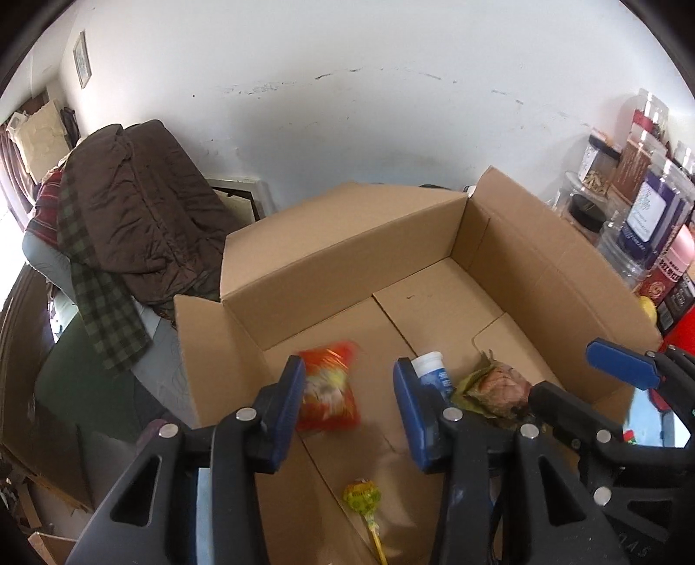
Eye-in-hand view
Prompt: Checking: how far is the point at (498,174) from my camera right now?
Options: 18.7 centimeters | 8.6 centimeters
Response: 18.7 centimeters

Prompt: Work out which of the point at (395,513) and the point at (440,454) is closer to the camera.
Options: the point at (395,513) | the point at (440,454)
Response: the point at (440,454)

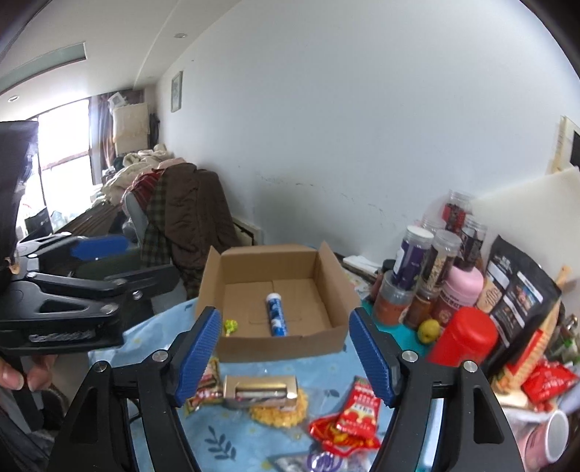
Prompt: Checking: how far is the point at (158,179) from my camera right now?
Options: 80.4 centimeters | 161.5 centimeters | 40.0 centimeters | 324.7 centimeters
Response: 80.4 centimeters

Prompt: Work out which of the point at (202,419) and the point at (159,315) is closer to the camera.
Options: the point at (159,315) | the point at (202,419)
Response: the point at (202,419)

